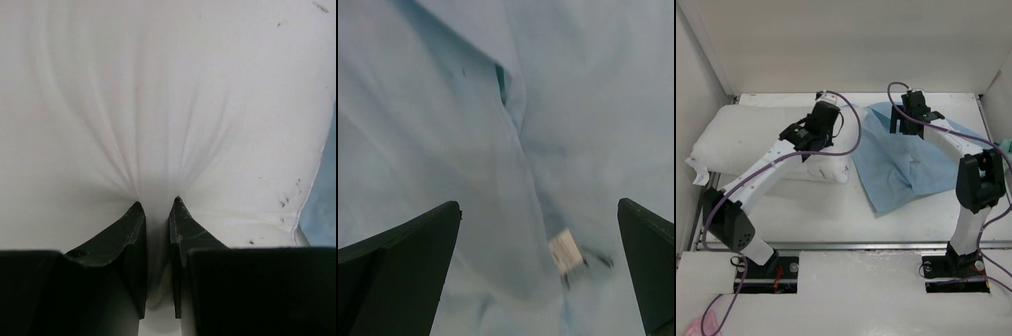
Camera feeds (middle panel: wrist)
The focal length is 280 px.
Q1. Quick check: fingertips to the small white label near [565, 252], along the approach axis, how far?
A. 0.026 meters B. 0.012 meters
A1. A.

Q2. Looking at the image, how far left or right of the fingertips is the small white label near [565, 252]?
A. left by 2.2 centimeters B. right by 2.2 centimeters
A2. B.

